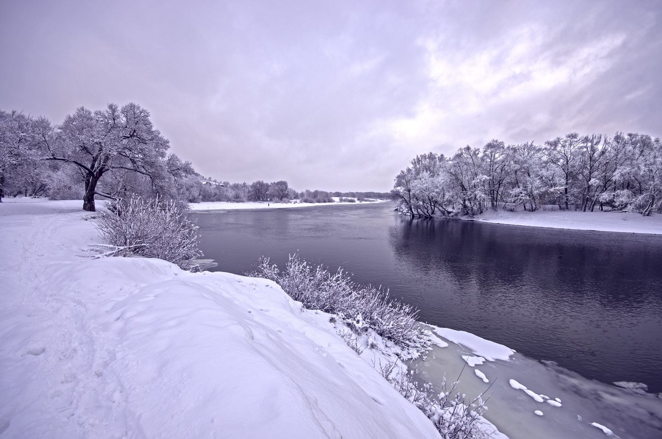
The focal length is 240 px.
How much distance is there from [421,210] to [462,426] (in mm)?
54619

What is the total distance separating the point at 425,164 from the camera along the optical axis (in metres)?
63.0

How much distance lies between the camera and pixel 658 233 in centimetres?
3083

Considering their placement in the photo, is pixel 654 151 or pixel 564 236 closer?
pixel 564 236

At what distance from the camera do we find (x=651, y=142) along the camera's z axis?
129 feet

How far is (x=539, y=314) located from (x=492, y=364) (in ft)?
20.3

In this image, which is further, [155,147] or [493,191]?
[493,191]

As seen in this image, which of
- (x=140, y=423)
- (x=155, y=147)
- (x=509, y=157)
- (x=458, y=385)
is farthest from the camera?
(x=509, y=157)

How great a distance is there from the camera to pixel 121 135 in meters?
17.0

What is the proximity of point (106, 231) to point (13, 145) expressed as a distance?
34.9 feet

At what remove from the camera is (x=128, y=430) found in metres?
2.30

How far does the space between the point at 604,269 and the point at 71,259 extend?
3158 centimetres

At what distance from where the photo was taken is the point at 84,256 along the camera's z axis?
364 inches

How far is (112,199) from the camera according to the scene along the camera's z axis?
16641mm

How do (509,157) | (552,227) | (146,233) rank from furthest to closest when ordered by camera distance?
(509,157) > (552,227) > (146,233)

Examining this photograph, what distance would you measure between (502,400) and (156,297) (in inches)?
355

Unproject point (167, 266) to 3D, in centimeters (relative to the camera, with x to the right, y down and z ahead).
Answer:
(-555, 162, 825)

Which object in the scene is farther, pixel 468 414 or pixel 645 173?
pixel 645 173

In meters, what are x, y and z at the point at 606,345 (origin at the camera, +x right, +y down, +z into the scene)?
(10.78, 4.93, 9.50)

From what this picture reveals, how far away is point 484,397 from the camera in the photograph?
6.48 meters

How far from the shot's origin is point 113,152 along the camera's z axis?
16219 mm

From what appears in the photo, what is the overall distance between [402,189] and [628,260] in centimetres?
3665

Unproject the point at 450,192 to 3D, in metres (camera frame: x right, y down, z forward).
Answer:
(25.32, -5.59, 51.12)
